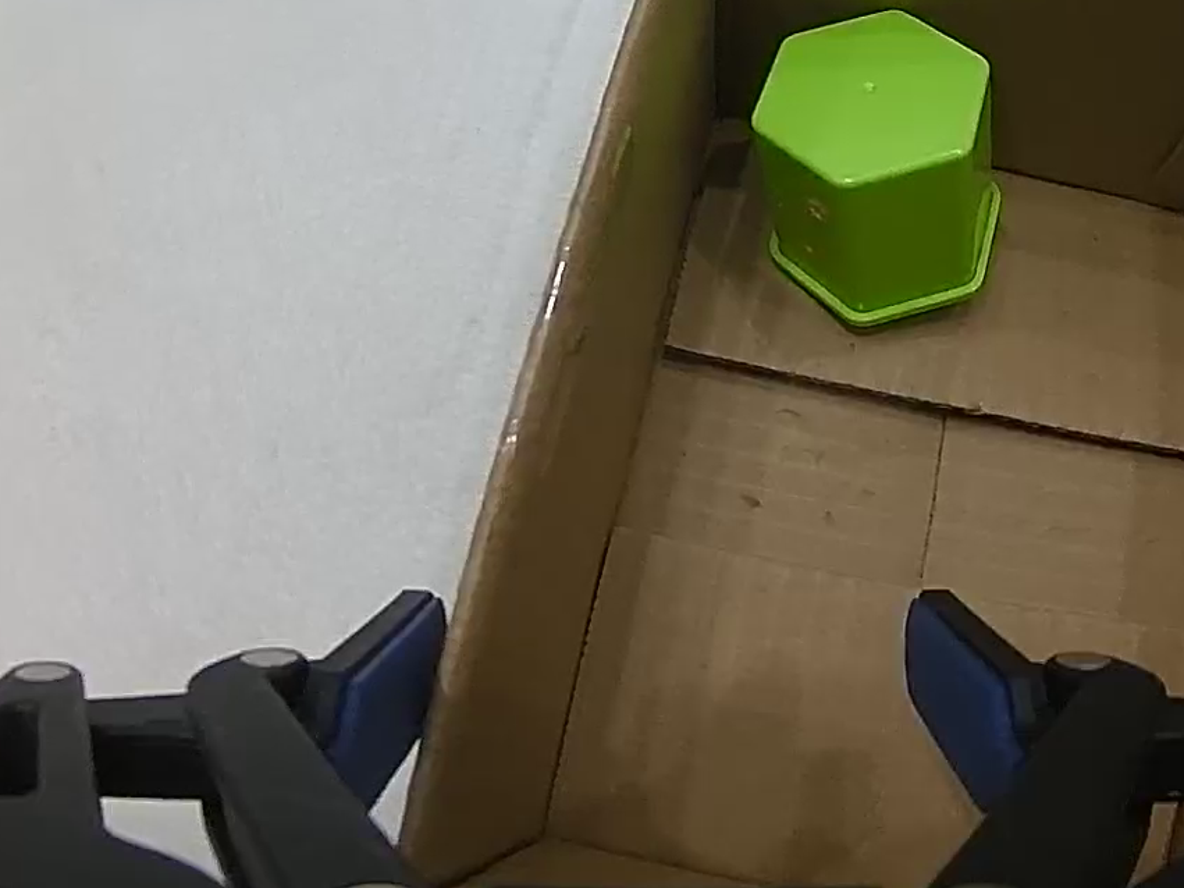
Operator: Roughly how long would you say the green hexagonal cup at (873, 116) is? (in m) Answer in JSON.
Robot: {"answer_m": 0.065}
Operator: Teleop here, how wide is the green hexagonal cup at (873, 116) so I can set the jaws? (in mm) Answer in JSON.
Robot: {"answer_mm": 46}
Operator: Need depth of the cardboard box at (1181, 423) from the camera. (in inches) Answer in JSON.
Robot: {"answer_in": 8.5}
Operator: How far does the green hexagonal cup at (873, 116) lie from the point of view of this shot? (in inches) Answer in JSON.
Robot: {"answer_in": 7.6}
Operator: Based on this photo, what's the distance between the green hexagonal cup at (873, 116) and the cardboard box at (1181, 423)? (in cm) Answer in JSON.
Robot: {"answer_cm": 10.2}
